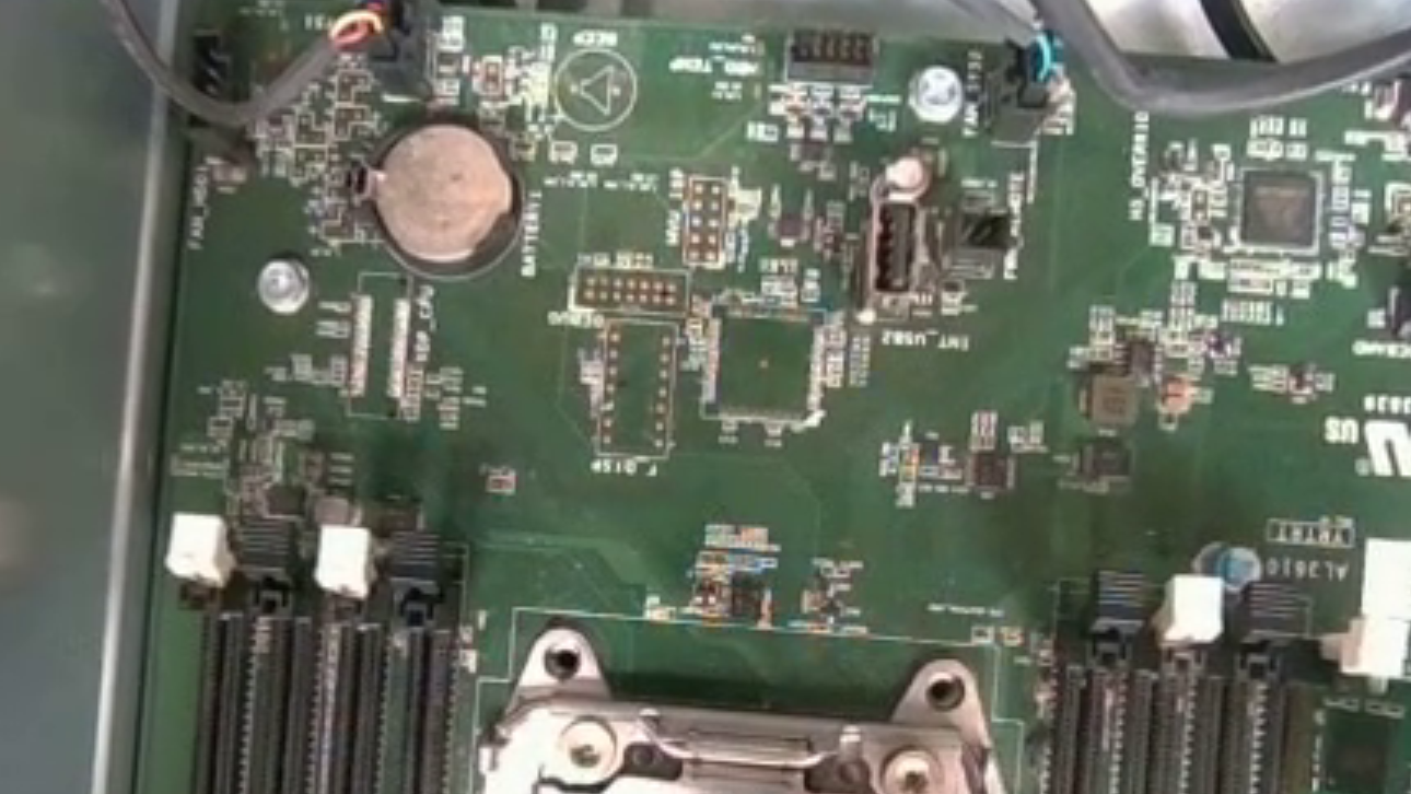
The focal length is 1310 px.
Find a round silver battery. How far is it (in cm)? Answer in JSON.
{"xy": [444, 195], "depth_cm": 18.8}
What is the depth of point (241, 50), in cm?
19.4
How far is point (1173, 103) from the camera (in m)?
0.180
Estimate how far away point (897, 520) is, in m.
0.191
